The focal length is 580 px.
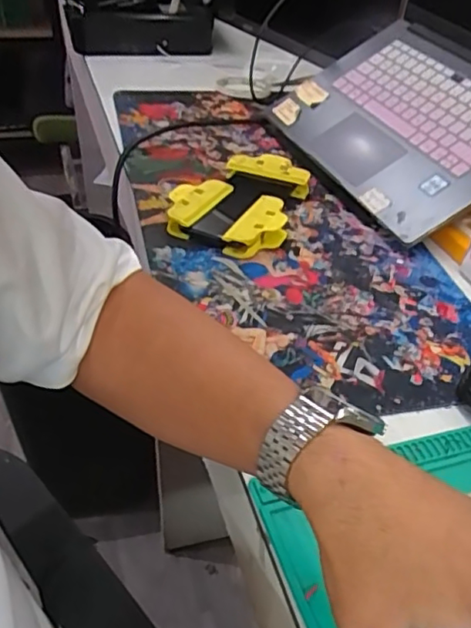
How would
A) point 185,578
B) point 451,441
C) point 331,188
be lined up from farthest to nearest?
point 185,578 → point 331,188 → point 451,441

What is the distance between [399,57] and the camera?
2.599ft

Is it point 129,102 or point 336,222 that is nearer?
point 336,222

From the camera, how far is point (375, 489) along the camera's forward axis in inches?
10.03

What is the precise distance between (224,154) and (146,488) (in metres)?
0.727

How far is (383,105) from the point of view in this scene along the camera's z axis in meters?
0.760

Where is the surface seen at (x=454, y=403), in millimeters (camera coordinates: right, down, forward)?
(177, 73, 458)

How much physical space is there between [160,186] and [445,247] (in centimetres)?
32.6

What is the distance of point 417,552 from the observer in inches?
9.35

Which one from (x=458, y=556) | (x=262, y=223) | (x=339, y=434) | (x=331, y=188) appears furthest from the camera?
(x=331, y=188)

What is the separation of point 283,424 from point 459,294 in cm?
35.8

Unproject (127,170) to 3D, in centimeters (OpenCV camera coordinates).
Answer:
(-12.8, -16.6, 73.4)

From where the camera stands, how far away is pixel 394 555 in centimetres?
23.9

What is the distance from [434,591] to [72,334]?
24.0 centimetres

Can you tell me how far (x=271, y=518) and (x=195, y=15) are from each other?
1058 millimetres

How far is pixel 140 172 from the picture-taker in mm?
729

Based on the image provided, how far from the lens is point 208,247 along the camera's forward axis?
1.960ft

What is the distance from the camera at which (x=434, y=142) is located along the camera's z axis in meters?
0.681

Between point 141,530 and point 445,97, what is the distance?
937 mm

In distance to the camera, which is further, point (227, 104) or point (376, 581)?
point (227, 104)

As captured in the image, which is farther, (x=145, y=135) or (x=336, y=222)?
(x=145, y=135)

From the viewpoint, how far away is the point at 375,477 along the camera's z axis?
0.260m

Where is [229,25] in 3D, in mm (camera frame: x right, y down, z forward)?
(-9, -544, 1220)
